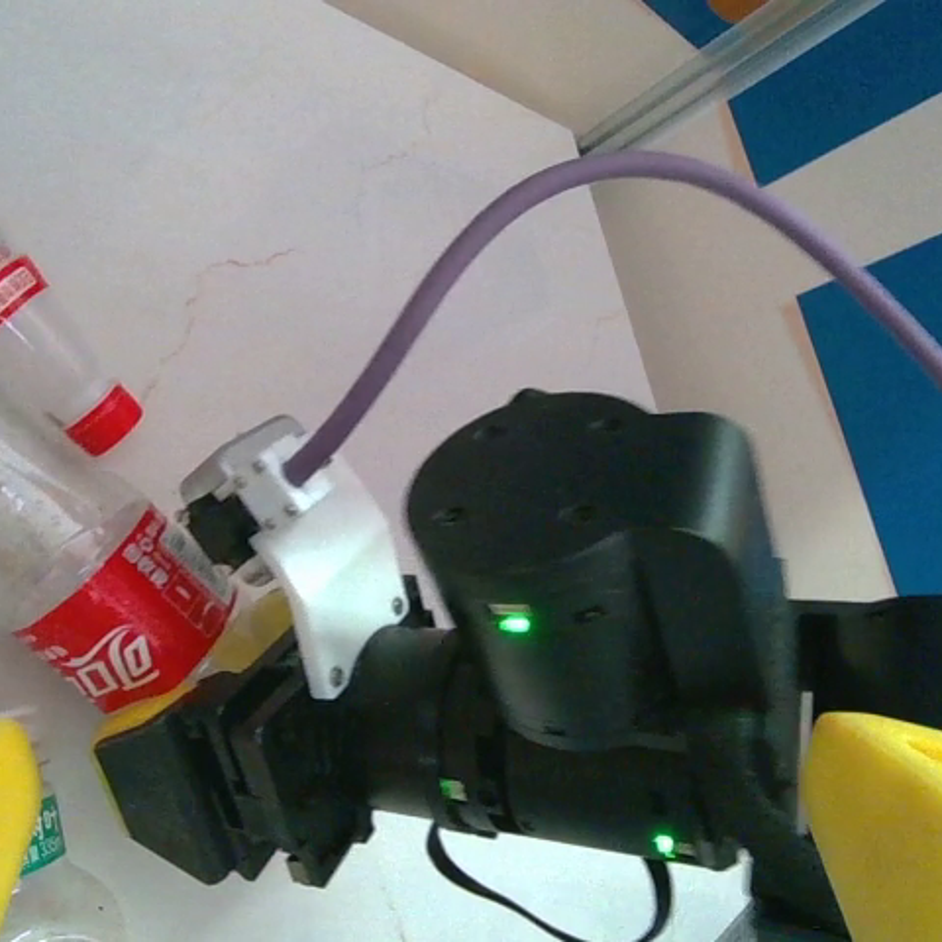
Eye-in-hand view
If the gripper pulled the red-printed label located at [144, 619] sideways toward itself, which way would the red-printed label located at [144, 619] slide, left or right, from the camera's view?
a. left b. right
b.
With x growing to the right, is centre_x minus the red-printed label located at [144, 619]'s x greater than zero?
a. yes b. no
a.
